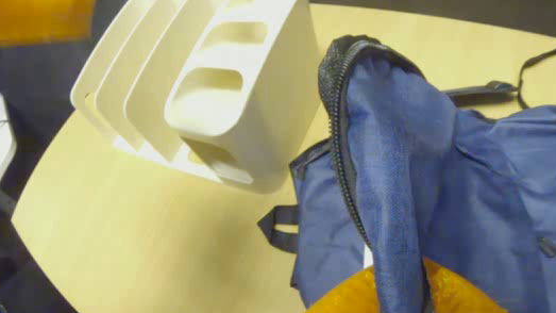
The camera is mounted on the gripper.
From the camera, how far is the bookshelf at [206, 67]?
Estimated at 15.4 in.

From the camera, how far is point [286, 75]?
Estimated at 15.6 in.

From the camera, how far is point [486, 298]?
Estimated at 3.8 in.

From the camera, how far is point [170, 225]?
Estimated at 19.2 in.

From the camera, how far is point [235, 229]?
Estimated at 17.4 in.

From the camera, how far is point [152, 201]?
Estimated at 20.8 in.

